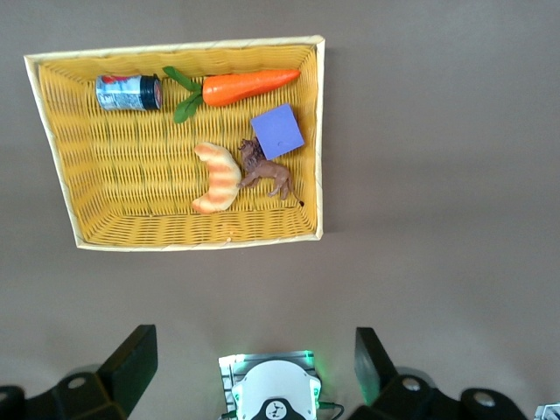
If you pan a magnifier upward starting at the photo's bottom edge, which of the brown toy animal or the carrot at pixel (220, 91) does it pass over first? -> The brown toy animal
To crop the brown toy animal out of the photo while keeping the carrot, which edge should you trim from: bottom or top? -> Bottom
